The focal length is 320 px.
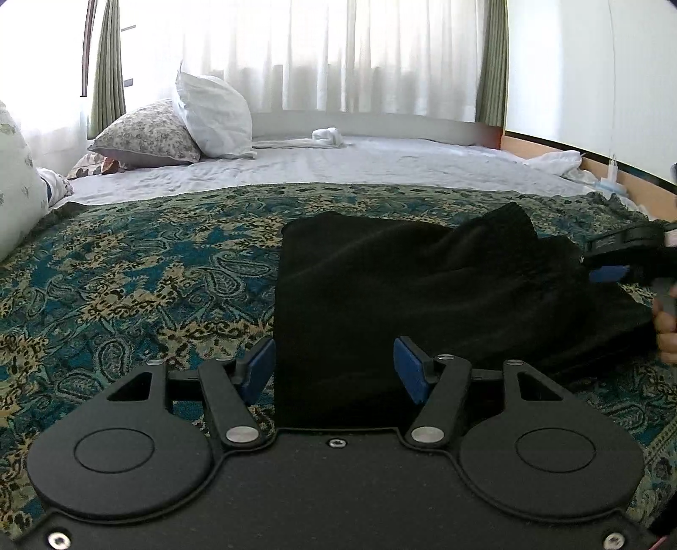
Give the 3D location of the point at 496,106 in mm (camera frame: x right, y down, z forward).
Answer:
(959, -963, 1549)

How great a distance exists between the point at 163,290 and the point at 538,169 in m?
1.247

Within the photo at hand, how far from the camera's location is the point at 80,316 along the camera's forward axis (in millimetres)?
216

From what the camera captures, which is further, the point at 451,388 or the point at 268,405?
the point at 268,405

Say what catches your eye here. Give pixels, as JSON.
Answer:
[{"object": "black pants", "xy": [422, 288]}, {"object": "floral cushion", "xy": [16, 199]}, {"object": "grey sheet", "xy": [359, 164]}]

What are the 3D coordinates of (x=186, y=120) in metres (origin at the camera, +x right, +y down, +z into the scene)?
(-0.496, -0.483, 0.880)

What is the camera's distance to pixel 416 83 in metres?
1.545

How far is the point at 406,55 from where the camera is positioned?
145.9 centimetres

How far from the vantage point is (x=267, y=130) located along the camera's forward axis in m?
1.537

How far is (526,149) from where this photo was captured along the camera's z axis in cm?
141.5

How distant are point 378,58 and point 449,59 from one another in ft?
1.461

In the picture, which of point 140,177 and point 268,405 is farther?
point 140,177

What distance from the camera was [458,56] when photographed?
4.855 ft

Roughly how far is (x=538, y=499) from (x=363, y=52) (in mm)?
1836

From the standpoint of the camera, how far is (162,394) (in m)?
0.071

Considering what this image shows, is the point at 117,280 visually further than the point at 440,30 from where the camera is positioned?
No

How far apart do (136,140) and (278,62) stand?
3.029 ft

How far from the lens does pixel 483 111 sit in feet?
5.350
